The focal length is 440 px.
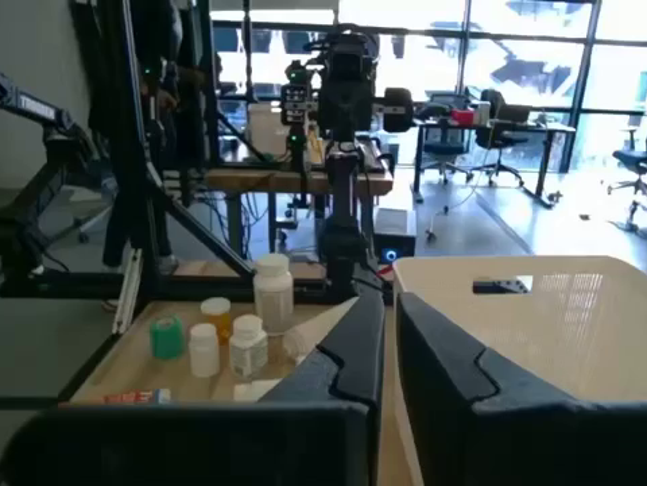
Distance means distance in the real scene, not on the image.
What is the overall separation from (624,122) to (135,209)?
5.374 metres

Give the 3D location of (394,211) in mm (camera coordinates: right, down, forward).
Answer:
(460, -205, 2823)

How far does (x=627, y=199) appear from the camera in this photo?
14.160ft

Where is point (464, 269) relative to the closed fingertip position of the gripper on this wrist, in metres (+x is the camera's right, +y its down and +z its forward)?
(0.156, 0.014, 0.427)

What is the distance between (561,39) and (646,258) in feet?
8.313

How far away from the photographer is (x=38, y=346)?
217.5cm

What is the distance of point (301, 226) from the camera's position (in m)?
3.314

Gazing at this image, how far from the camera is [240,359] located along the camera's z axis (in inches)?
25.28

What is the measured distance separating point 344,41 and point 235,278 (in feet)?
1.634

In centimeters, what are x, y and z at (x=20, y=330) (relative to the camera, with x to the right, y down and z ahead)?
(-150.2, 43.3, 229.6)

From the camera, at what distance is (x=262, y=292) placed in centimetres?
72.3

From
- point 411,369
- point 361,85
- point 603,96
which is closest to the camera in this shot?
point 411,369

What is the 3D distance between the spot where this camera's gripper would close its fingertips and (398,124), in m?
0.537

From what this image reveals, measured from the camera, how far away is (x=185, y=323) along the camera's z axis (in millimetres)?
791

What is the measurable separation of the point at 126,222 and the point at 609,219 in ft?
14.049

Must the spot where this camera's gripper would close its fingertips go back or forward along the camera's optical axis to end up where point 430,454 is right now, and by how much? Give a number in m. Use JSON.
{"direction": "back", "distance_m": 0.031}

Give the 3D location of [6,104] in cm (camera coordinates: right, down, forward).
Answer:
(-52.4, -22.9, 76.3)

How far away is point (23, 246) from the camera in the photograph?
833 millimetres

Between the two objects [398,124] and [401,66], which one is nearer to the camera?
[398,124]

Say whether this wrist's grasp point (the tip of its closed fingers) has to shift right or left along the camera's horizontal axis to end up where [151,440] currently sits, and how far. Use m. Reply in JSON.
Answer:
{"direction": "left", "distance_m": 0.033}

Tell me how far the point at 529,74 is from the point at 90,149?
4.718m

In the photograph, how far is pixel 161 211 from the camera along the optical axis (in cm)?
81.1

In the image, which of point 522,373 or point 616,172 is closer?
point 522,373

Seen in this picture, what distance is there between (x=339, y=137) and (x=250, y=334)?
30.1 centimetres

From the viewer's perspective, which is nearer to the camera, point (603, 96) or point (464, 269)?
point (464, 269)

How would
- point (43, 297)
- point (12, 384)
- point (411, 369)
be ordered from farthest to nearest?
point (12, 384) → point (43, 297) → point (411, 369)

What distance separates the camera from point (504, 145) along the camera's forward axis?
4037 millimetres
